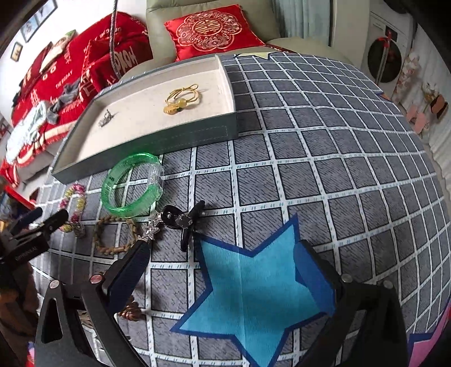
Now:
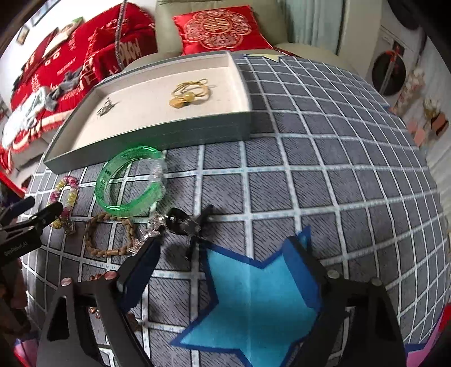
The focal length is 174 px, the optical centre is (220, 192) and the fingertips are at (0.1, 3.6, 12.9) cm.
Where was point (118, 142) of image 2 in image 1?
[119, 151]
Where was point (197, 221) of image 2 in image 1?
[190, 216]
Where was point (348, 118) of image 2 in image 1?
[337, 108]
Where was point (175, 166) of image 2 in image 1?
[171, 168]
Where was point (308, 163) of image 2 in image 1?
[295, 156]
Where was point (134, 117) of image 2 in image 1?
[132, 125]
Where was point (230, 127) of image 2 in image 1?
[220, 128]
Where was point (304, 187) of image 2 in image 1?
[290, 179]
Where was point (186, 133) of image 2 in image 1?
[179, 137]
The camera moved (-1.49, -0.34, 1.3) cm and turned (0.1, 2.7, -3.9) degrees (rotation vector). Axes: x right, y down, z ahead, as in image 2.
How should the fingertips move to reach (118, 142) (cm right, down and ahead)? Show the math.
Match in image 1: (119, 151)
Lens distortion: too large to triangulate
Estimated depth ≈ 15.0 cm
Right of the camera ≈ -10.4 cm
Down from the camera ≈ -5.1 cm
Offset = (right, down, depth) − fingertips = (-10.4, -5.1, 15.0) − (0.1, 3.6, 12.9) = (-10.5, -8.7, 2.1) cm
Between the fingers? no
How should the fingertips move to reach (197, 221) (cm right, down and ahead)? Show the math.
Match in image 1: (190, 216)
Lens distortion: small
Corrected for the turn = (190, 216) rotated by (-0.1, -2.7, 3.9) degrees = (180, 214)
Shift in x = 180 − 197 = -17 px
Pixels from centre = 180 − 220 = -40 px
Depth = (focal length × move right − pixels from centre × move ahead) ÷ shift = (174 × (-1.49) − (-40) × 1.3) ÷ (-17) = (-259.26 − (-52)) ÷ (-17) = -207.26 ÷ (-17) = 12.2 cm
Right of the camera = (x − centre x) × depth ÷ focal length = (197 − 220) × 12.2 ÷ 174 = -1.6 cm
Down from the camera = (y − centre y) × depth ÷ focal length = (221 − 192) × 12.2 ÷ 174 = 2.0 cm
Offset = (right, down, depth) − fingertips = (-1.6, 2.0, 12.2) − (0.1, 3.6, 12.9) = (-1.7, -1.6, -0.7) cm
Between the fingers? maybe
